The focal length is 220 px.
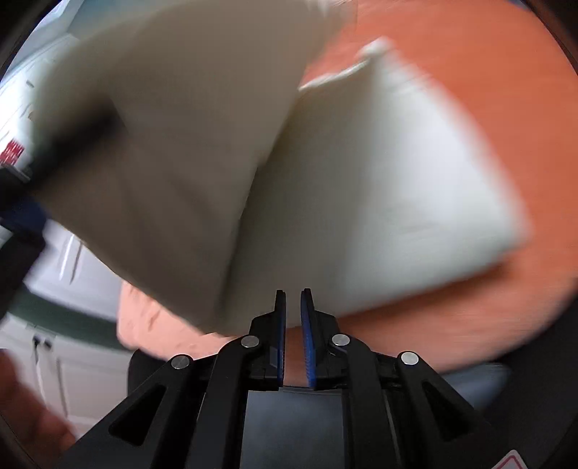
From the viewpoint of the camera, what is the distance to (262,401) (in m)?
0.197

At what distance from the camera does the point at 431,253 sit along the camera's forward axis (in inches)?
5.30

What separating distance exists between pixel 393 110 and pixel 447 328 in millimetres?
199

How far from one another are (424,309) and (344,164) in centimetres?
13.7

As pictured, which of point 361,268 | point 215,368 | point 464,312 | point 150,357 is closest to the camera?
point 215,368

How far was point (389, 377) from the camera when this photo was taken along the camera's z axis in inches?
2.47

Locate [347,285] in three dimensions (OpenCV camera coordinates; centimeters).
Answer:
(4.4, 3.3, 16.5)

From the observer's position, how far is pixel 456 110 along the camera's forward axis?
147 millimetres

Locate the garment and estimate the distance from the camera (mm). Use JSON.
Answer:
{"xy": [415, 180], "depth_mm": 152}

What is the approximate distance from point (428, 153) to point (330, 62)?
1.076 ft

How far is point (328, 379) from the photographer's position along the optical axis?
6.4 centimetres

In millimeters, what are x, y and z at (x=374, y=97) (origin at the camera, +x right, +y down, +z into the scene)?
(91, -158, 195)

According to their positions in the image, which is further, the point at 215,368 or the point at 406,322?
the point at 406,322

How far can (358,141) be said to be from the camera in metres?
0.188

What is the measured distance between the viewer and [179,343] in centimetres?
27.4

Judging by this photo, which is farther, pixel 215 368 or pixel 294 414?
pixel 294 414

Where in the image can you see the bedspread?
[488,90]

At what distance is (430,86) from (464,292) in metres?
0.221

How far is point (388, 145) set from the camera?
0.562 ft
